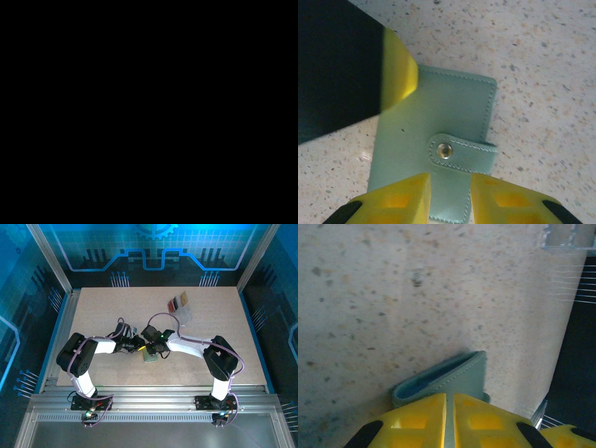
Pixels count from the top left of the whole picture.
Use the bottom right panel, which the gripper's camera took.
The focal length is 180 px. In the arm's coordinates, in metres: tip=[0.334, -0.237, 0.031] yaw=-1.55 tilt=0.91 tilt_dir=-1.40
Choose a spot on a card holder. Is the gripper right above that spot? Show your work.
Card holder: pixel (451, 376)
Going straight down, the gripper lands at: (425, 389)
Error right in the image ≈ 0.009 m
Error up in the image ≈ 0.009 m
Image right, in the arm's axes = (cos(yaw), sin(yaw)) = (cos(-1.55), sin(-1.55)) = (0.021, -1.000)
Image up, in the arm's axes = (-sin(yaw), cos(yaw)) = (1.000, 0.021)
Move = error right × image right + error up × image up = 0.009 × (0.021, -1.000) + 0.009 × (1.000, 0.021) = (0.009, -0.009) m
New position = tip + move = (0.334, -0.237) + (0.009, -0.009) = (0.343, -0.246) m
Distance to move = √(0.009² + (-0.009)²) = 0.013 m
Lined up (within 0.02 m)? 0.013 < 0.02, so yes
